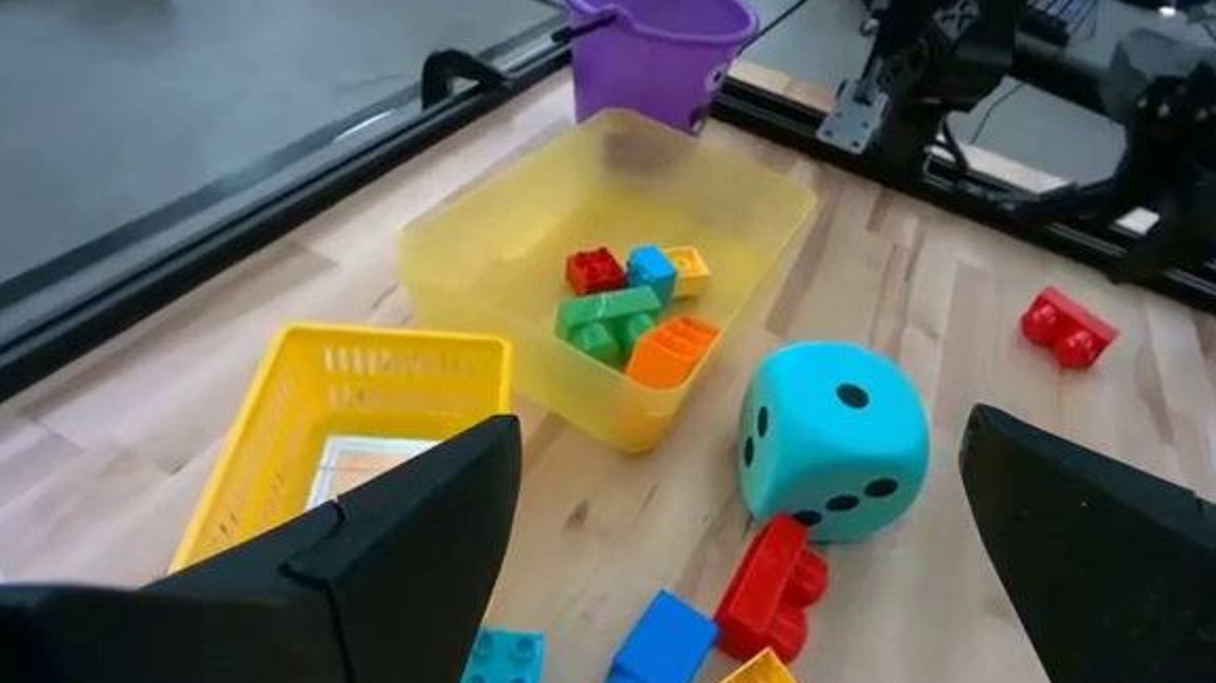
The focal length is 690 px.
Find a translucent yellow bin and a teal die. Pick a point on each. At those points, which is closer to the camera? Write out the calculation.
Translucent yellow bin: pixel (624, 186), depth ≈ 58.2 cm
Teal die: pixel (831, 454), depth ≈ 32.2 cm
Compare the depths: 32.2 < 58.2
Closer: teal die
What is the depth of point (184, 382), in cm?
36.4
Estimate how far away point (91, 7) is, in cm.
240.6
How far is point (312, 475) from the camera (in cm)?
33.9
